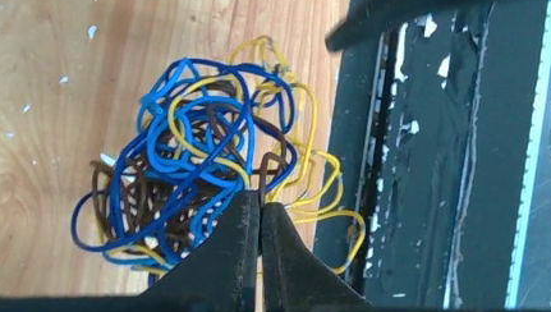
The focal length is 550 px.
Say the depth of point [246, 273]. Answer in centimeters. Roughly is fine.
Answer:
about 9 centimetres
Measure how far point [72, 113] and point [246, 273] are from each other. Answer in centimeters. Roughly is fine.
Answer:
about 19 centimetres
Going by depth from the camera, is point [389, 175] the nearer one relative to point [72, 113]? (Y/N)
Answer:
N
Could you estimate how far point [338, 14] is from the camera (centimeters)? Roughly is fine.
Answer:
about 31 centimetres
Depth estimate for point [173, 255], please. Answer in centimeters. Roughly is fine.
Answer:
about 16 centimetres
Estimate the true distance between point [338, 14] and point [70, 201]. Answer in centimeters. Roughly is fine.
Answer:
about 18 centimetres
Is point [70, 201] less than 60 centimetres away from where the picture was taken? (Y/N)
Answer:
Y
